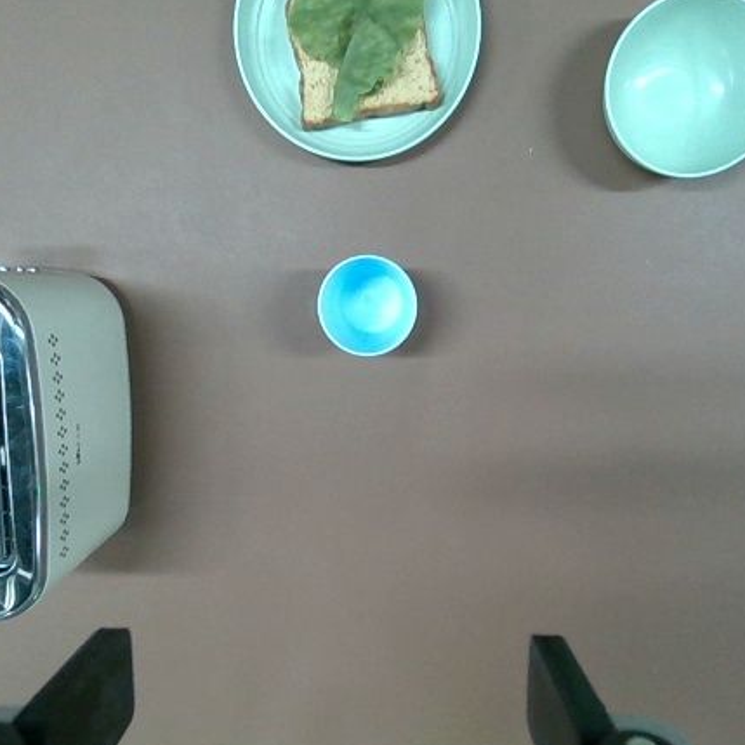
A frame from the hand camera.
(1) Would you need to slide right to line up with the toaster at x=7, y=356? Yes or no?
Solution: No.
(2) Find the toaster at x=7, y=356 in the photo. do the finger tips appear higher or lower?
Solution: Lower.
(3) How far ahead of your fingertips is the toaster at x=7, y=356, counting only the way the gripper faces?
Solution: 11.1 in.
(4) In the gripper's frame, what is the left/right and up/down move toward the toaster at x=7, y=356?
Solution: 9.1 in to the left, 3.0 in up.
